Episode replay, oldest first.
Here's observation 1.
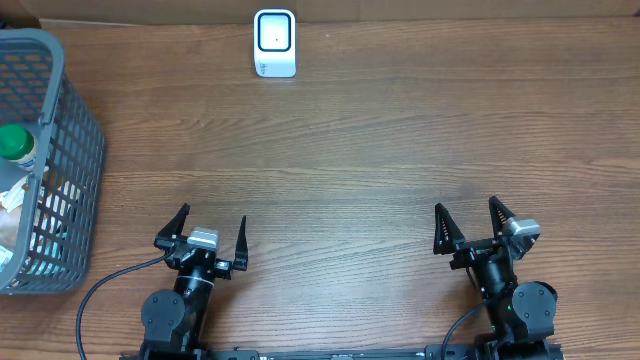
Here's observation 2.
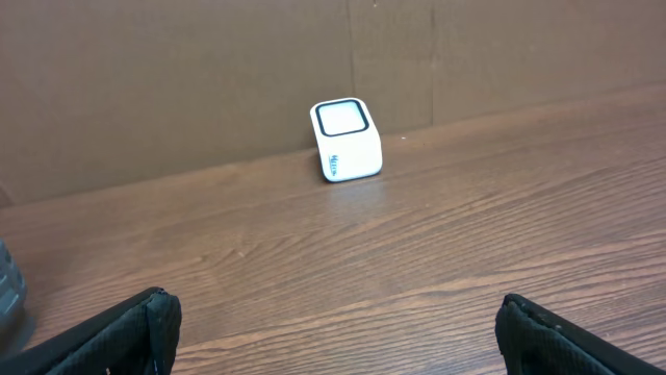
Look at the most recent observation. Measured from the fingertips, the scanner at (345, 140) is 40.6 cm away.
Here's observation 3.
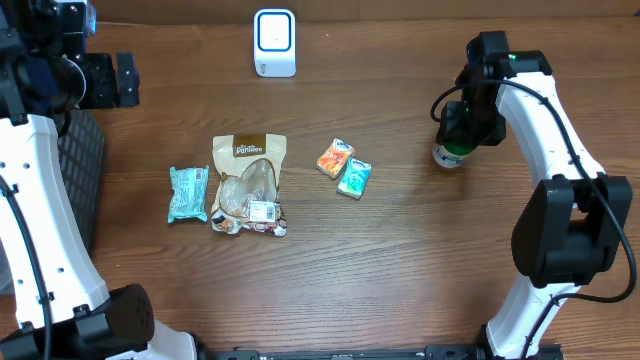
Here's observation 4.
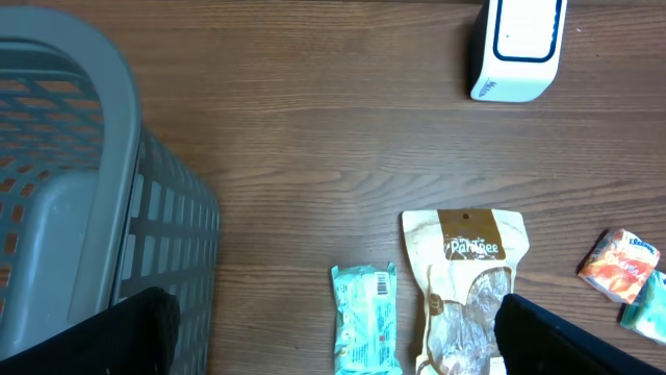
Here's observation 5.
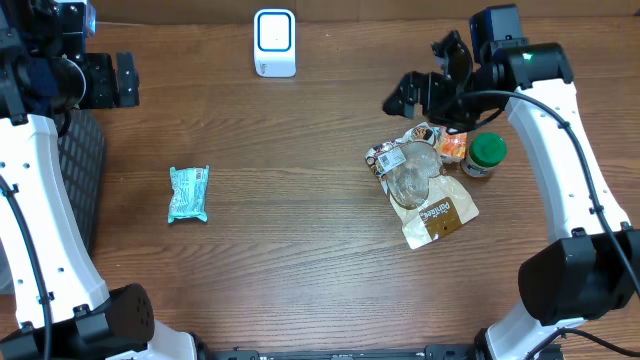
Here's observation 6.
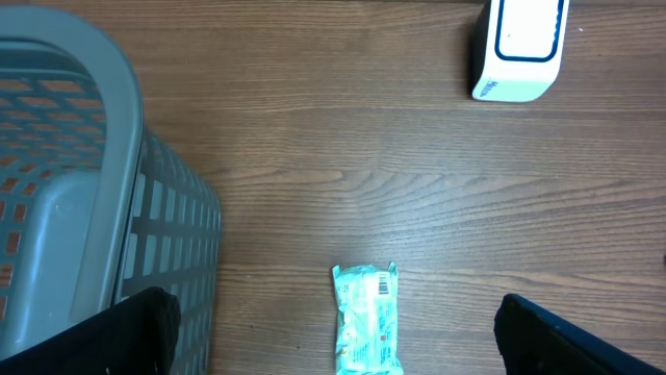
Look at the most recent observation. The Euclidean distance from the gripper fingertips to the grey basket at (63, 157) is 40.8 cm.
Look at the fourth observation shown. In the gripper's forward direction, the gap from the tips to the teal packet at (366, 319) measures 21.1 cm.
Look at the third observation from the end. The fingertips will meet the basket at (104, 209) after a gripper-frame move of 8.9 cm left, 0.8 cm up and 4.3 cm forward.
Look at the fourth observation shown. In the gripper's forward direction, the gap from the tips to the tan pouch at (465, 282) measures 22.5 cm.
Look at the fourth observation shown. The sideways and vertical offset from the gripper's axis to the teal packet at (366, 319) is 3.7 cm right and 23.2 cm down.
